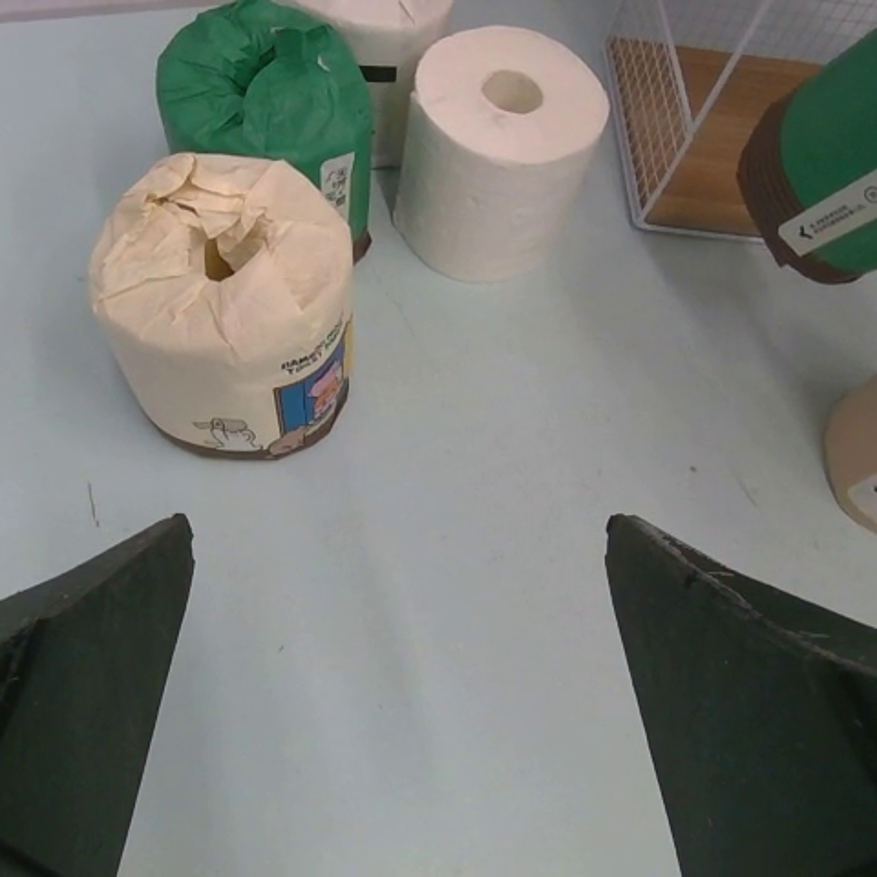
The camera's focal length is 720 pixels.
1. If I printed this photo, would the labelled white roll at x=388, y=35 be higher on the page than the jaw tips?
Yes.
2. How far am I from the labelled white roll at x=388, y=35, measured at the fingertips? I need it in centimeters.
Looks like 35.1 cm.
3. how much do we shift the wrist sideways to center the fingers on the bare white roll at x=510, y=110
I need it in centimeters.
Approximately 6.5 cm to the right.
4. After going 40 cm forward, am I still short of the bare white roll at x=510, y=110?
No
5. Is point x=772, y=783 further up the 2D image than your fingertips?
No.
